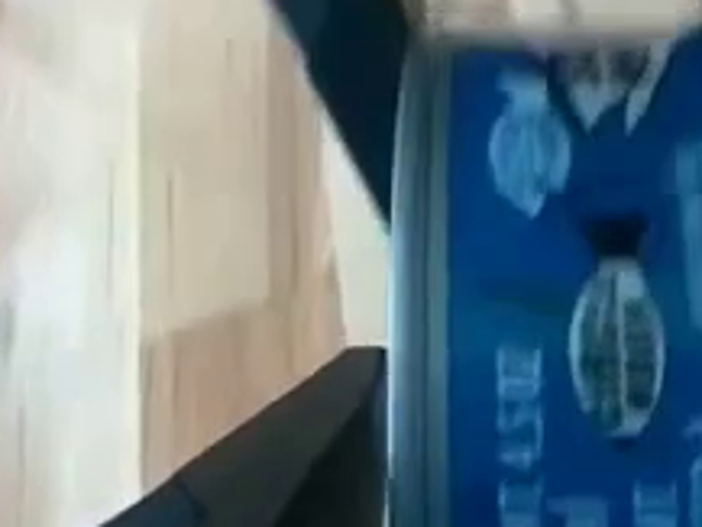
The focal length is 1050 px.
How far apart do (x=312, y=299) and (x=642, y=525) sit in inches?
4.91

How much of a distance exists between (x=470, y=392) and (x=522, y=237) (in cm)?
1.3

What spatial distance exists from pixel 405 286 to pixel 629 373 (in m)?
0.018

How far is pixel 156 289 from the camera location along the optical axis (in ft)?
0.703

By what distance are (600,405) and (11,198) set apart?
0.647ft

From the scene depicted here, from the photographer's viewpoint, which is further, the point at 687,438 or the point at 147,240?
the point at 147,240

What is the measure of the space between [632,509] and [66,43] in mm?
222

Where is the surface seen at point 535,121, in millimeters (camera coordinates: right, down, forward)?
(15, -12, 86)

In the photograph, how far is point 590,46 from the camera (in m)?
0.090

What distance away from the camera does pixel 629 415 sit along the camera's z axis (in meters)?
0.075

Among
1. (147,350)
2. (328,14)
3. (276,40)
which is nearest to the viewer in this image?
(328,14)

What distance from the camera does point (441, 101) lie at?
0.290 ft

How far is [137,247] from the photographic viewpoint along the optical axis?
8.75 inches

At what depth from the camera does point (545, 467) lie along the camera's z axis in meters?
0.076

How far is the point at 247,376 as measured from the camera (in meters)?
0.195

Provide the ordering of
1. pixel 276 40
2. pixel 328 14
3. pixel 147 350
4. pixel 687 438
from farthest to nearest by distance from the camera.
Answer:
pixel 276 40
pixel 147 350
pixel 328 14
pixel 687 438

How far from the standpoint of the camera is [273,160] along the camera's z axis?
0.216 meters

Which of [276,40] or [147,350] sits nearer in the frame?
[147,350]

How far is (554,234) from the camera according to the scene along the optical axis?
81 millimetres

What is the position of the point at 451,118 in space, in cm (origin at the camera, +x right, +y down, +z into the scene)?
(0.9, -1.2, 8.7)

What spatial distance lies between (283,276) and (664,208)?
0.127m

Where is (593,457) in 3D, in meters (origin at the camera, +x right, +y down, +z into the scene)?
(0.018, 0.014, 0.076)
